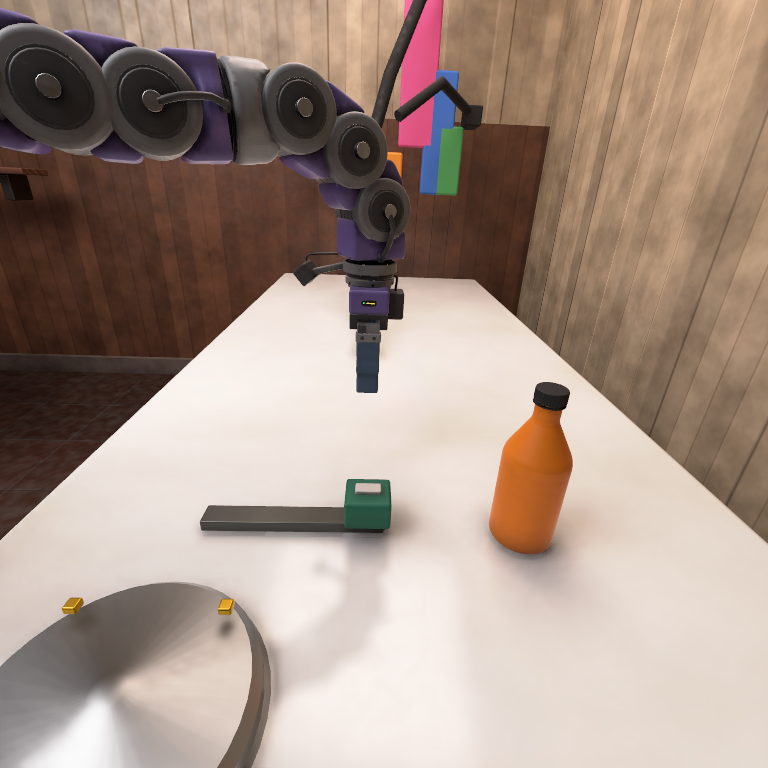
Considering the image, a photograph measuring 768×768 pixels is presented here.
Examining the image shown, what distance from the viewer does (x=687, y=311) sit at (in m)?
1.04

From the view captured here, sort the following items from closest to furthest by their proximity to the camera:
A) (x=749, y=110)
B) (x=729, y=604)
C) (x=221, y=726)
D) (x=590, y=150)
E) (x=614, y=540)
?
(x=221, y=726), (x=729, y=604), (x=614, y=540), (x=749, y=110), (x=590, y=150)

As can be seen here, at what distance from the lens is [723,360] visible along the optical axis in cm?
92.7

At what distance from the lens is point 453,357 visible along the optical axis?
1057 mm

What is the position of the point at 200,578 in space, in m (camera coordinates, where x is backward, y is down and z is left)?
(-0.439, 0.206, 0.195)

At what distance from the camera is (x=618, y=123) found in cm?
135.2

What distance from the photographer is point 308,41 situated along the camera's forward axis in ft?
5.68

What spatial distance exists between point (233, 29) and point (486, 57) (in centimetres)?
106.5

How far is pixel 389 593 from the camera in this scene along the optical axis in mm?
431

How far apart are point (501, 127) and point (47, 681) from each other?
223.8cm

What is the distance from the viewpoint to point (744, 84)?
0.89 meters

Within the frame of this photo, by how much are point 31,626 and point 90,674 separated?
0.12 metres

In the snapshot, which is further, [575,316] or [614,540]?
[575,316]

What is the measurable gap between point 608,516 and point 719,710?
8.94 inches

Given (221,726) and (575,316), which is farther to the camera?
(575,316)

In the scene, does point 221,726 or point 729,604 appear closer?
point 221,726

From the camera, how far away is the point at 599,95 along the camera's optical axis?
1472 mm

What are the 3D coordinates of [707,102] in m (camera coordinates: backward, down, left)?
(-0.991, -0.674, -0.775)

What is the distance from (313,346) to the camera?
1.09m

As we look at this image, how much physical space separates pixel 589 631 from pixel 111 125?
0.62 meters

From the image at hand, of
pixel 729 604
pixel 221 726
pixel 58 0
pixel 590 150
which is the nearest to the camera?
pixel 221 726

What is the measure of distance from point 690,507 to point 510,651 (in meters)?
0.37

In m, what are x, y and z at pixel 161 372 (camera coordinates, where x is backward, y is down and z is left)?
(-2.263, -0.063, 1.217)
